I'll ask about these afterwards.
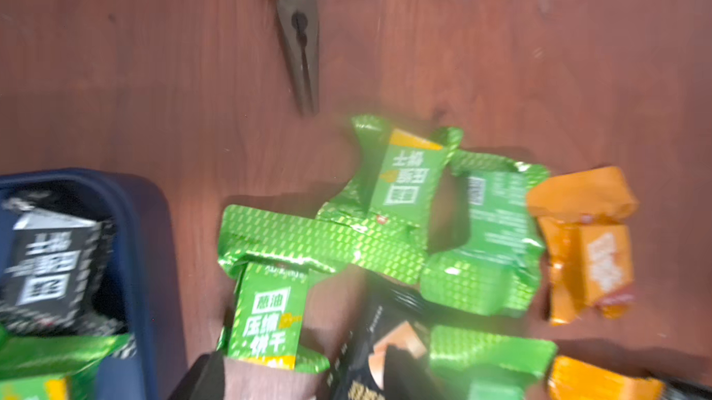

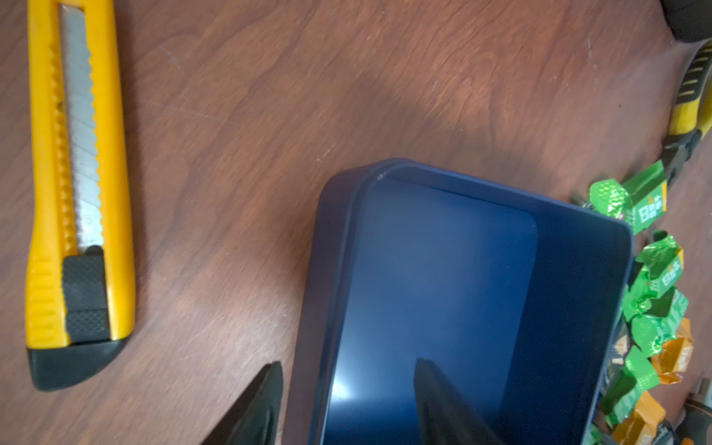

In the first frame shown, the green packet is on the left.
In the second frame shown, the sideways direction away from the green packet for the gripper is left.
